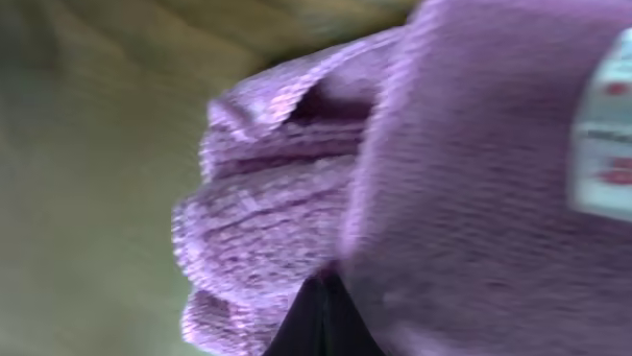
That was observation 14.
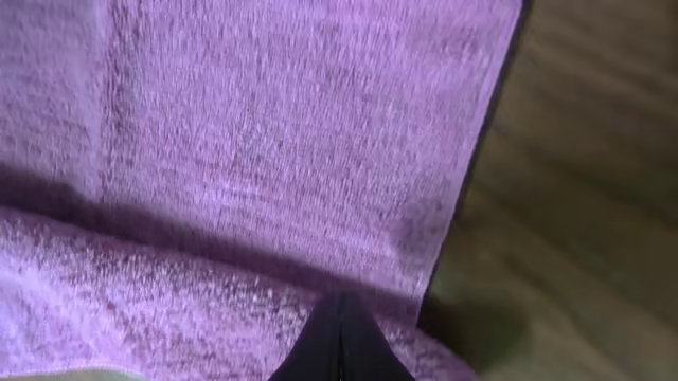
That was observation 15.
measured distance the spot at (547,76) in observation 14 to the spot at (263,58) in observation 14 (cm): 7.6
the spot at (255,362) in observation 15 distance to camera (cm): 13.4
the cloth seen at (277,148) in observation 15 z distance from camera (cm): 12.6
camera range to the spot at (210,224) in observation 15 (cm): 13.8
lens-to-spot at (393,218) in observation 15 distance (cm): 12.0
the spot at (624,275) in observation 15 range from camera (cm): 10.8
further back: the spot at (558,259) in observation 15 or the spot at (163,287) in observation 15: spot at (163,287) in observation 15
